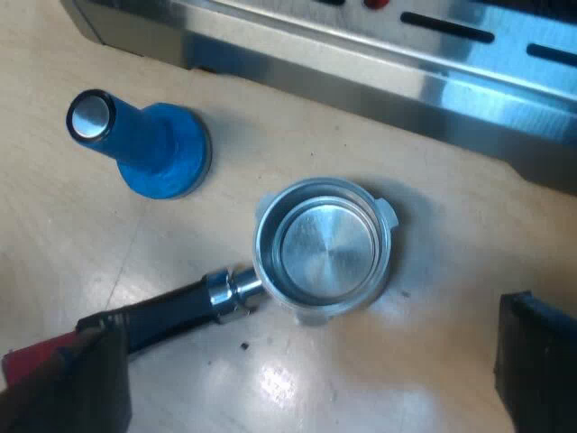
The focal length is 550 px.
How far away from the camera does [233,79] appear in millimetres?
295

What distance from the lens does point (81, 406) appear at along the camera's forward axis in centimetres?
8.8

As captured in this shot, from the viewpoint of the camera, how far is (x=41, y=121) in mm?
324

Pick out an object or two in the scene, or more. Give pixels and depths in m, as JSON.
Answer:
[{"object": "holder", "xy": [325, 248], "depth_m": 0.251}, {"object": "machine", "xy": [361, 54], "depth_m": 0.218}, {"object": "tamper", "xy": [144, 144], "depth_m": 0.256}]

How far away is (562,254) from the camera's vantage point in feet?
0.798

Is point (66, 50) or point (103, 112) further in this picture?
point (66, 50)

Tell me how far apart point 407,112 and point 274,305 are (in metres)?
0.115

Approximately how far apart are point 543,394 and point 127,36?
0.260 m

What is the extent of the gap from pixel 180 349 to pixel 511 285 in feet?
0.540

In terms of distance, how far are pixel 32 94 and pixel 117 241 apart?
0.108 m

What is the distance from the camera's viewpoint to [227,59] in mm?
255

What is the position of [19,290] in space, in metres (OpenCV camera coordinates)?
(-0.157, 0.036, 0.315)

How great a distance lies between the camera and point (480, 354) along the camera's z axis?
0.247m

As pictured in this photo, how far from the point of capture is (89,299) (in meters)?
0.303

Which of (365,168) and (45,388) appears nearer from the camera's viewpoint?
(45,388)

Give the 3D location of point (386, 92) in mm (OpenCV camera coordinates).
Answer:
(35, -53, 217)

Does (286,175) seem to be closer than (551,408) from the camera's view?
No

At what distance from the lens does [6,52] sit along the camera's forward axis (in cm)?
33.7
